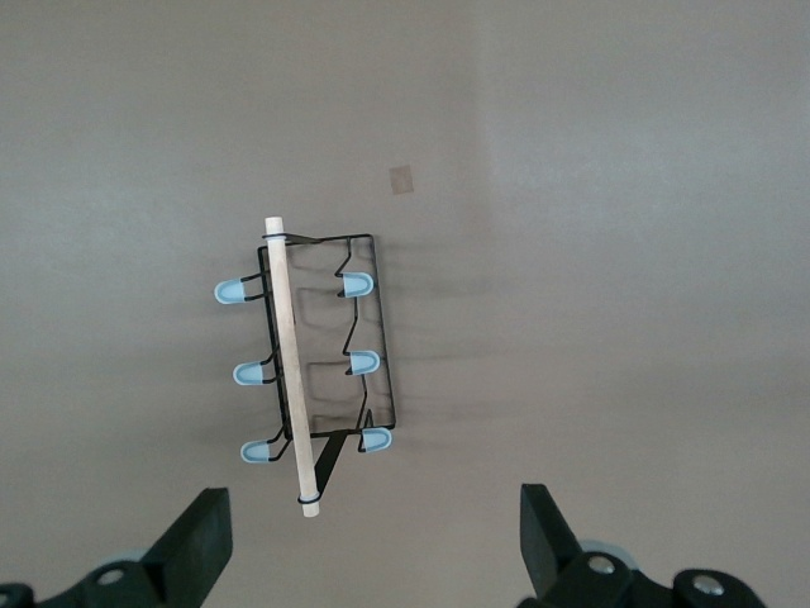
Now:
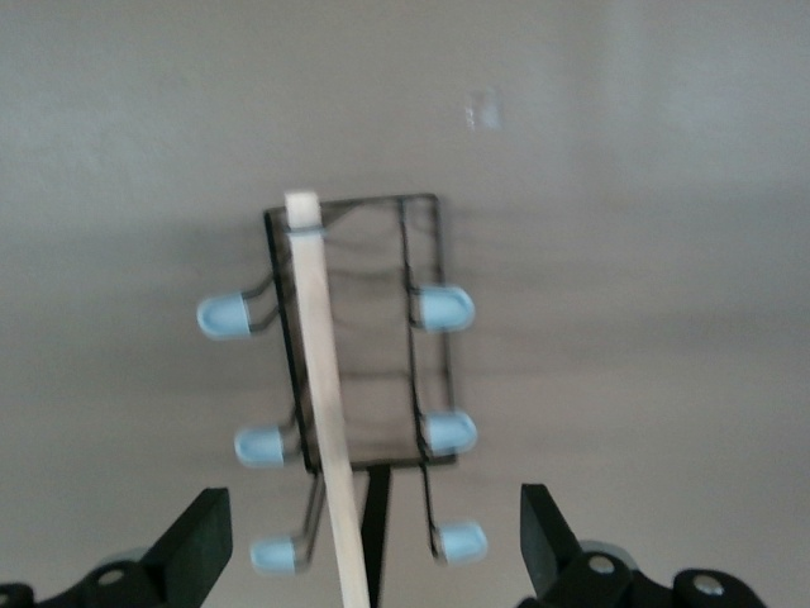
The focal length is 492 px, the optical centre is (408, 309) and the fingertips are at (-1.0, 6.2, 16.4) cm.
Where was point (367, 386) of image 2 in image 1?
[329, 372]
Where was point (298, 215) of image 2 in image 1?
[270, 228]
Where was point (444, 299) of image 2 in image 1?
[356, 278]
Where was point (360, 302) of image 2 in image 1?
[322, 308]
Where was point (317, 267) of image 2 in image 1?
[280, 255]
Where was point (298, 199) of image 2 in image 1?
[270, 219]
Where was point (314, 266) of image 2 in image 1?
[279, 254]
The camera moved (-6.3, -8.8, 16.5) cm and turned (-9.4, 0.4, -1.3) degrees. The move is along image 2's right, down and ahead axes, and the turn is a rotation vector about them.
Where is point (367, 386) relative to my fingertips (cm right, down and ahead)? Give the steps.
In image 1: (329, 372)
Lens distortion: small
With the camera's turn undone = (329, 372) rotated by (9.4, -0.4, 1.3) degrees = (326, 289)
Disparity in y = 289 − 386 = -97 px
Pixels from centre = 289 − 309 = -20 px
Depth = (focal length × move down − pixels from centre × move ahead) / disparity = (492 × (-8.8) − (-20) × 16.5) / (-97) = (-4329.6 − (-330)) / (-97) = -3999.6 / (-97) = 41.2 cm
Right of the camera = (x − centre x) × depth / focal length = (367 − 408) × 41.2 / 492 = -3.4 cm
Down from the camera = (y − centre y) × depth / focal length = (386 − 309) × 41.2 / 492 = 6.4 cm
Offset = (right, down, depth) − fingertips = (-3.4, 6.4, 41.2) − (-1.0, 6.2, 16.4) = (-2.4, 0.2, 24.8) cm
Is that point where the fingertips would close? no
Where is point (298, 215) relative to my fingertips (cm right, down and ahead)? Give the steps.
In image 1: (270, 228)
Lens distortion: small
With the camera's turn undone = (270, 228) rotated by (9.4, -0.4, 1.3) degrees = (263, 138)
Disparity in y = 138 − 215 = -77 px
Pixels from centre = 138 − 309 = -171 px
Depth = (focal length × move down − pixels from centre × move ahead) / disparity = (492 × (-8.8) − (-171) × 16.5) / (-77) = (-4329.6 − (-2821.5)) / (-77) = -1508.1 / (-77) = 19.6 cm
Right of the camera = (x − centre x) × depth / focal length = (298 − 408) × 19.6 / 492 = -4.4 cm
Down from the camera = (y − centre y) × depth / focal length = (215 − 309) × 19.6 / 492 = -3.7 cm
Offset = (right, down, depth) − fingertips = (-4.4, -3.7, 19.6) − (-1.0, 6.2, 16.4) = (-3.4, -9.9, 3.2) cm
Is that point where the fingertips would close? no
